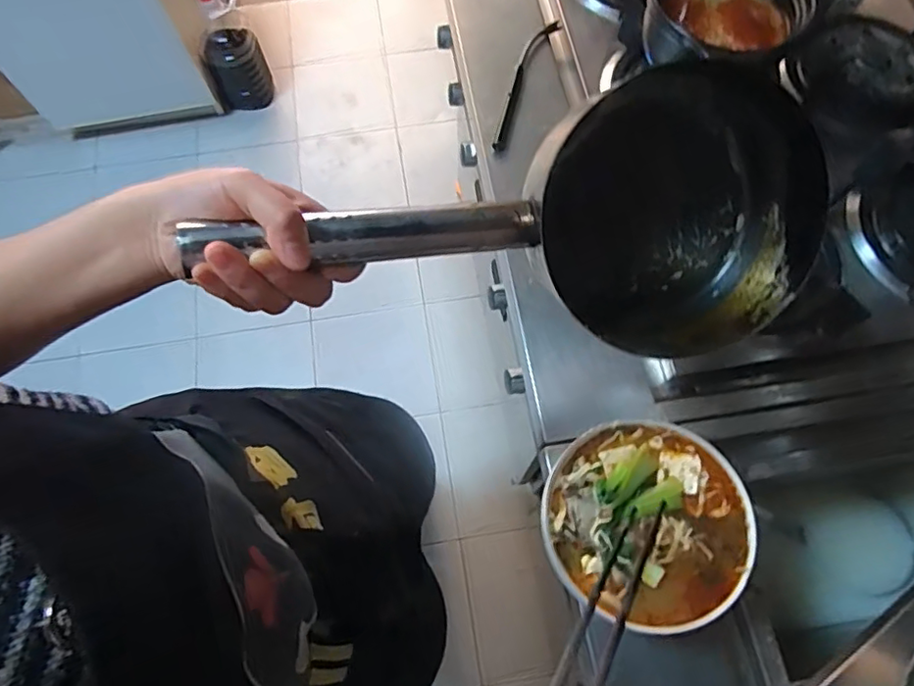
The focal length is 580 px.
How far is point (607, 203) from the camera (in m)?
0.328
